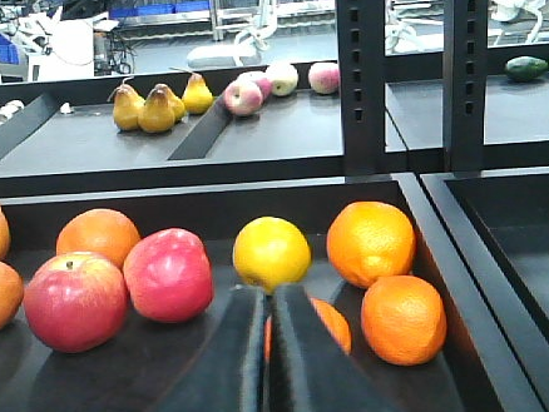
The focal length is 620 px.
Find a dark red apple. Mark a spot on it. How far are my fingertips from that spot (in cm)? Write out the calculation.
Where the fingertips would meet: pixel (267, 330), depth ~ 12.0 cm
Dark red apple: pixel (75, 296), depth ~ 57.1 cm
Forward = object depth - fingertip depth = 57.1 - 12.0 = 45.1 cm
Right of the fingertips ~ -17.5 cm
Down from the fingertips ~ 8.1 cm
Total distance = sqrt(forward**2 + right**2 + down**2) = sqrt(45.1**2 + (-17.5)**2 + 8.1**2) = 49.0 cm
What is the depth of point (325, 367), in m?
0.09
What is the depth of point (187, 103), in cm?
140.0
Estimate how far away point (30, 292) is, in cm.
58.6
